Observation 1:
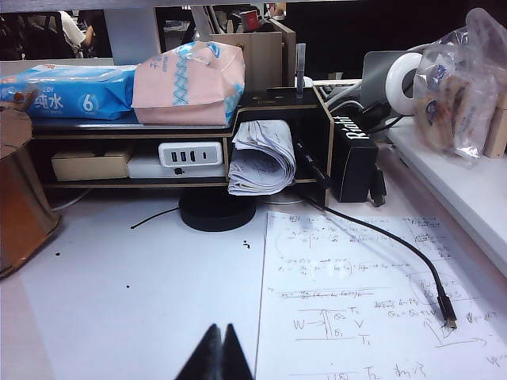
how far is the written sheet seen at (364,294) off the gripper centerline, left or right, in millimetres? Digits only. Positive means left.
-105

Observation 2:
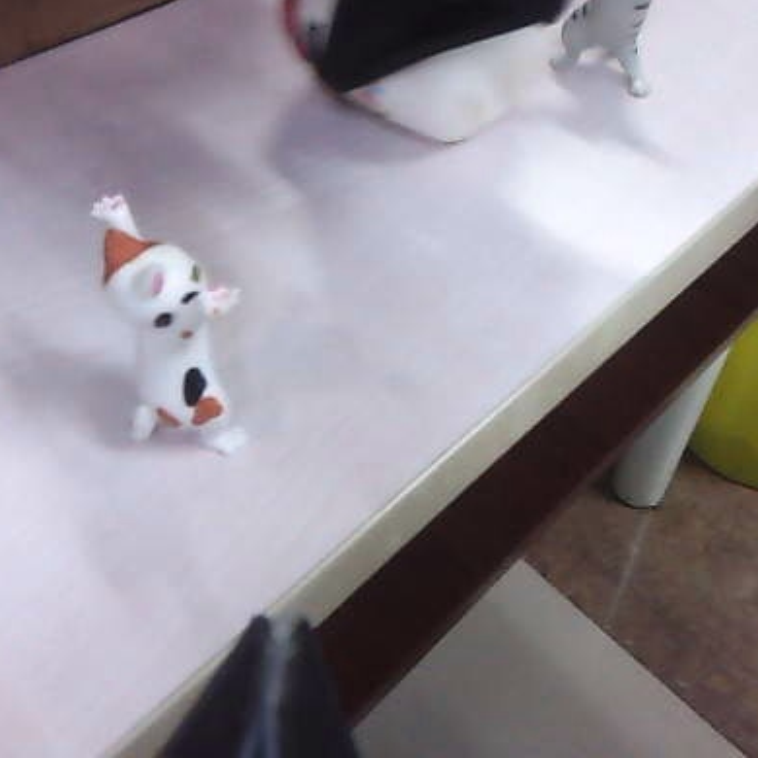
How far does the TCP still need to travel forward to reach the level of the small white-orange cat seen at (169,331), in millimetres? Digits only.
88

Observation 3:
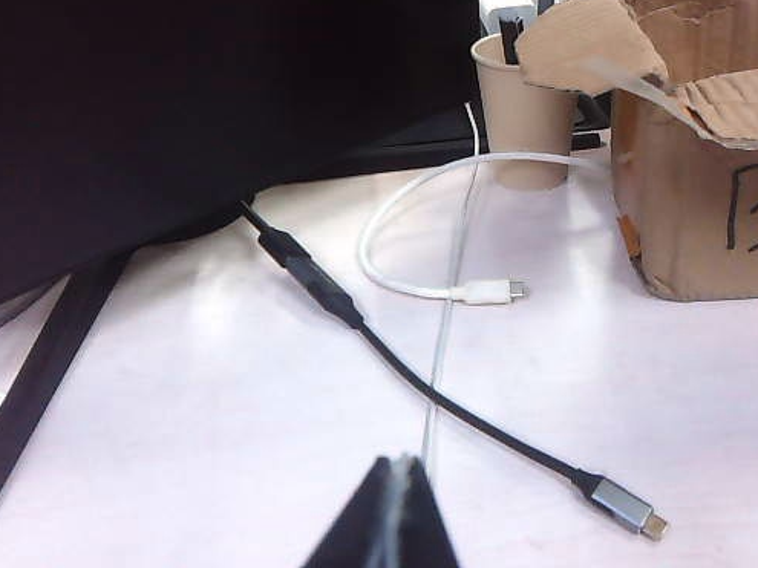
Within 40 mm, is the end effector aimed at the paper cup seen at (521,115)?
No.

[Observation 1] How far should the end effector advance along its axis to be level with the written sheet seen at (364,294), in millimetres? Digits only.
176

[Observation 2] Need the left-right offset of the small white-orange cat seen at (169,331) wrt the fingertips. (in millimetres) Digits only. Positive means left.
+32

